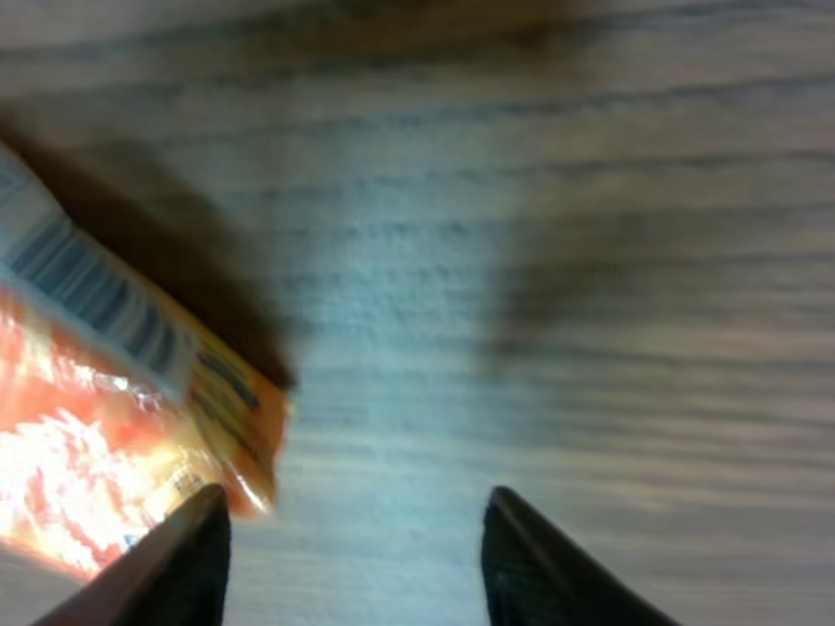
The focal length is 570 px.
how long the barcode seen at [58, 261] is? (Unit: centimetres) Approximately 2.5 centimeters.
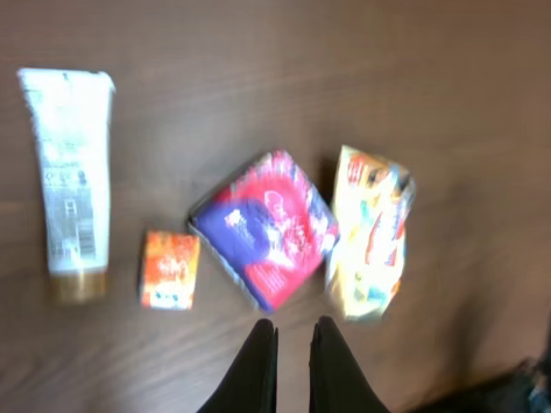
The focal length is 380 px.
how long the small orange tissue packet is? (Unit: centimetres) Approximately 7.6 centimeters.
